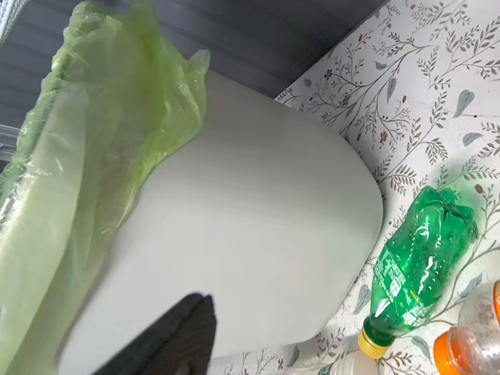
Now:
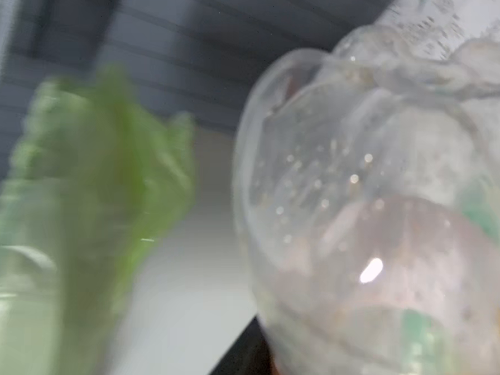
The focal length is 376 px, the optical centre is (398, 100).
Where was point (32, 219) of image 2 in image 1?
[66, 112]
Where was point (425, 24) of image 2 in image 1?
[435, 9]
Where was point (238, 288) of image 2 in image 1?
[229, 215]
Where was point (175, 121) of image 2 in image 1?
[194, 57]
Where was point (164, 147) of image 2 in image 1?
[180, 78]
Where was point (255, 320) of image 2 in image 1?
moved
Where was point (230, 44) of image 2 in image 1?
[249, 0]
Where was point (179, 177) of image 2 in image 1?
[190, 106]
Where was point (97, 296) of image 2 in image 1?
[109, 194]
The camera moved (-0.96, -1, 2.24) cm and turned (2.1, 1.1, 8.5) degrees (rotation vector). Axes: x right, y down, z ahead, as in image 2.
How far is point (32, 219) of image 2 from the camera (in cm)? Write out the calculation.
Match in image 1: (66, 112)
Lens distortion: small, but non-square pixels can throw off triangulation
Depth ≈ 17.3 cm
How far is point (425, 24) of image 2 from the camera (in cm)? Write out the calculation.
Match in image 1: (435, 9)
Lens distortion: small, but non-square pixels can throw off triangulation
Depth ≈ 45.2 cm
